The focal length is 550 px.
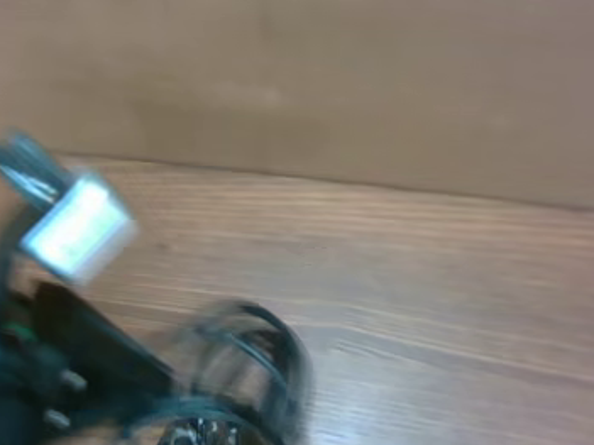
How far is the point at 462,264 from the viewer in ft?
1.742

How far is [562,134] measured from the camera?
1.573 feet

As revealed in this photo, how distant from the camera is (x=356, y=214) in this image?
555 mm

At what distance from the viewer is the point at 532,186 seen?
54.4cm

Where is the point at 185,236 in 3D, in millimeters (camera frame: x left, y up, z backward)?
(112, -14, -538)

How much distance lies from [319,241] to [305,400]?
15.3 cm

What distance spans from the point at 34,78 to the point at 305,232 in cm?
29.3

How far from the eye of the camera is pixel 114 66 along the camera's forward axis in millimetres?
466

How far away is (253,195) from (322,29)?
197mm

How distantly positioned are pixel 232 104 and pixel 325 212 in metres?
0.142

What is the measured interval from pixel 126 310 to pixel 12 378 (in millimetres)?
296

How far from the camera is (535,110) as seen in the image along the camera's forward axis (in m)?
0.460

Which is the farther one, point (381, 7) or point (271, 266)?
point (271, 266)

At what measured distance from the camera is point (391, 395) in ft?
1.540

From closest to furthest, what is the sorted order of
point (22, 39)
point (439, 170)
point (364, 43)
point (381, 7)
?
point (381, 7) → point (364, 43) → point (22, 39) → point (439, 170)

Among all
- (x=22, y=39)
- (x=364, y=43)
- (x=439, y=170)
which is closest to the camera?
(x=364, y=43)

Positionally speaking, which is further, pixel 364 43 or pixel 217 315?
pixel 217 315

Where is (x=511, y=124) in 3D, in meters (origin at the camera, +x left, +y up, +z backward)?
(-0.172, 0.079, -0.476)

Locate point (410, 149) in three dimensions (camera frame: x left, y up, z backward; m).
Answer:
(-0.100, 0.065, -0.520)

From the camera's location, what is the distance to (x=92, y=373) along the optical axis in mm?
233

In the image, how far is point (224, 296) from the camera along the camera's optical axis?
1.665 ft

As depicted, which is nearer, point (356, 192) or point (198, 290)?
point (198, 290)

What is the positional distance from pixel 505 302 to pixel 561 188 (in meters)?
0.120
